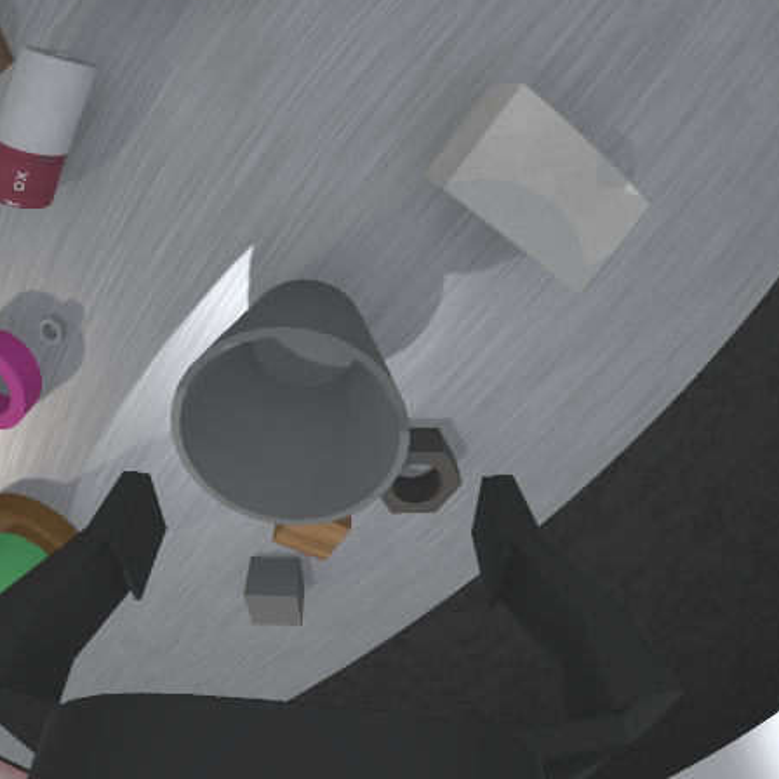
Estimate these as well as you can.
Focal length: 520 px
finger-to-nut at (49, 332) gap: 18 cm
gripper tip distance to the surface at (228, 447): 7 cm
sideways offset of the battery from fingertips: 11 cm left
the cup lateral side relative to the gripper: left
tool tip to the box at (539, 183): 12 cm
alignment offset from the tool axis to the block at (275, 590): 3 cm left, 15 cm down
